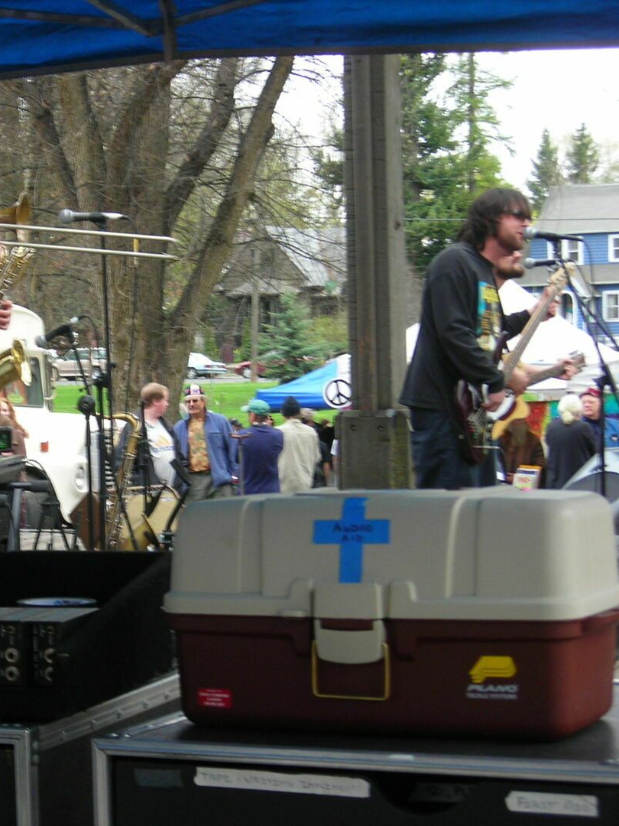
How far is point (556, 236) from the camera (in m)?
8.124
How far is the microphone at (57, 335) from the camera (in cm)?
760.0
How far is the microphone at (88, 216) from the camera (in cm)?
680.0
